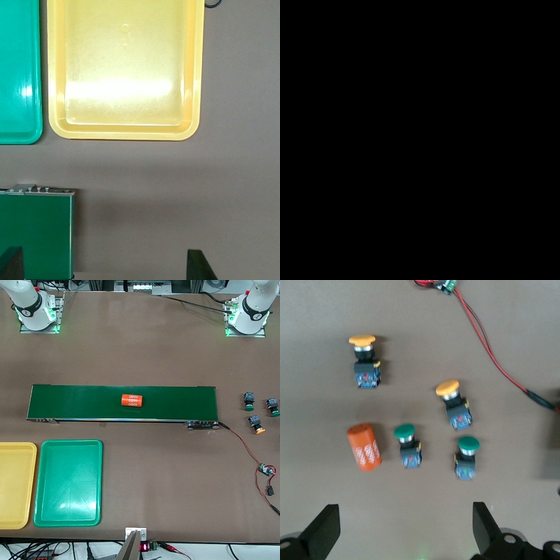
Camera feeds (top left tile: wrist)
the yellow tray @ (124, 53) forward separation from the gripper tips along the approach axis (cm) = 36
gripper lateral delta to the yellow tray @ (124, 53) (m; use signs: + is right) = +0.01
